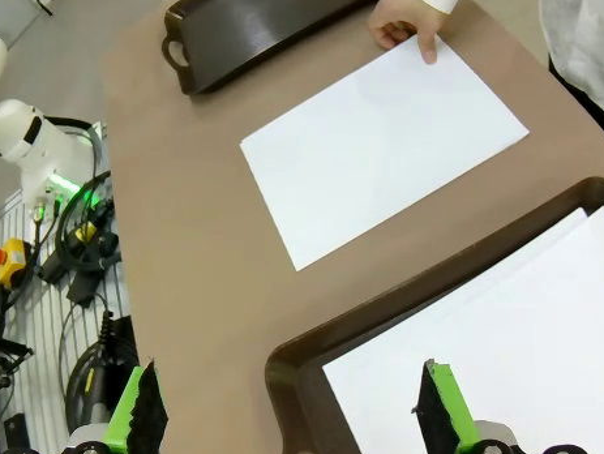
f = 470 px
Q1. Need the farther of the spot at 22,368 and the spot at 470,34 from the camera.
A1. the spot at 22,368

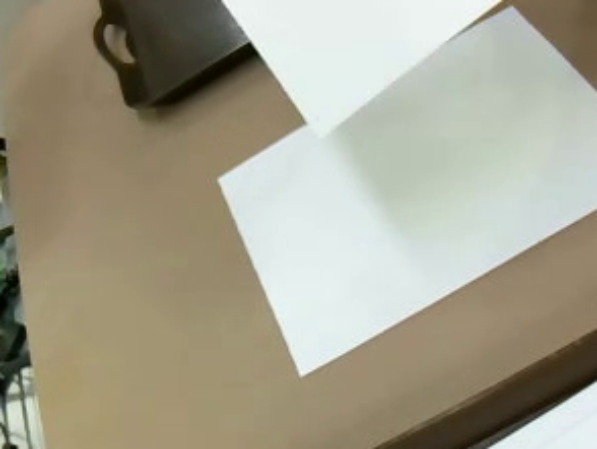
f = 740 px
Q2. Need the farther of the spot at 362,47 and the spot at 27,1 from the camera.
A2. the spot at 27,1

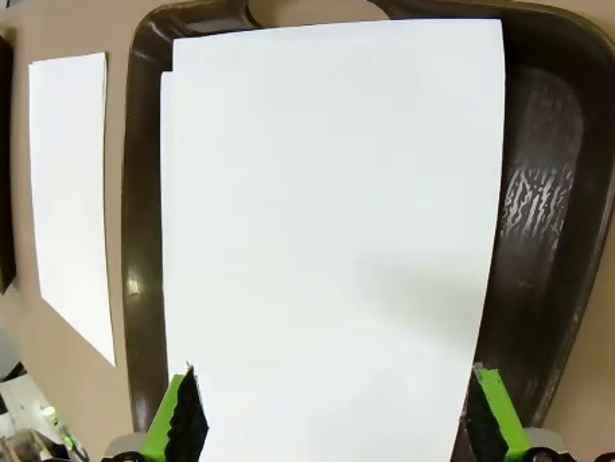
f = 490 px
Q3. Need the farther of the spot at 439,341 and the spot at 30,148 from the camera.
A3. the spot at 30,148

